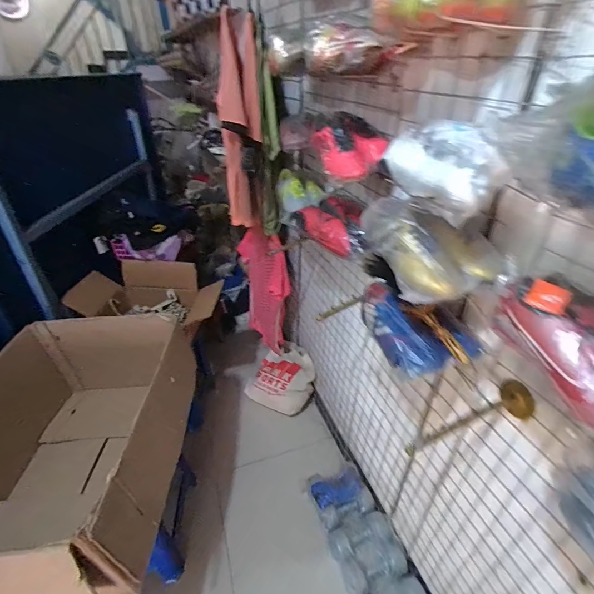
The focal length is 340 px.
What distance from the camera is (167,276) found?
1666 millimetres

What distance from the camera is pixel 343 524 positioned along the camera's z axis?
4.344 feet

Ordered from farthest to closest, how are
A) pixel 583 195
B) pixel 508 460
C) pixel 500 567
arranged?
pixel 500 567
pixel 508 460
pixel 583 195

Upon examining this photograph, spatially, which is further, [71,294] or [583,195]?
[71,294]

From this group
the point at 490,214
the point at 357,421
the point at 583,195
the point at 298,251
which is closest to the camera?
the point at 583,195

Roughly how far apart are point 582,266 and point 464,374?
1.104ft

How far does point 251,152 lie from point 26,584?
4.159 ft

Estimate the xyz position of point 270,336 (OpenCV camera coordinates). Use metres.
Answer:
(-0.149, 0.219, 1.899)

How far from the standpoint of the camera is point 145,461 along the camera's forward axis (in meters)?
1.01

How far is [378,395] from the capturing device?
1.22 meters

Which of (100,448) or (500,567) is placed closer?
(500,567)

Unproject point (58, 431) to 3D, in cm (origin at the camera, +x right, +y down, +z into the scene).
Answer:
(-86.8, 49.1, 125.3)

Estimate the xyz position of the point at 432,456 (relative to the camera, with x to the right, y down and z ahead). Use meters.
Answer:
(0.379, 0.446, 0.963)

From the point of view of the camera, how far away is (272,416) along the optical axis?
1829mm

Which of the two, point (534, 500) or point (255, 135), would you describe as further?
point (255, 135)

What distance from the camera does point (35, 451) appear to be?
1.18 meters

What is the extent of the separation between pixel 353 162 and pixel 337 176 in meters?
0.05

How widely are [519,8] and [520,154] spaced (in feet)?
0.81

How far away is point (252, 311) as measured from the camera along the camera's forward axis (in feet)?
6.93

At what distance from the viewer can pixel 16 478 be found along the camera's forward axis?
44.11 inches

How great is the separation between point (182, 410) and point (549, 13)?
3.924 ft

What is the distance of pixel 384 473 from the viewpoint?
129.1cm

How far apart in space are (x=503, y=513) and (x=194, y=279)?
4.777 feet
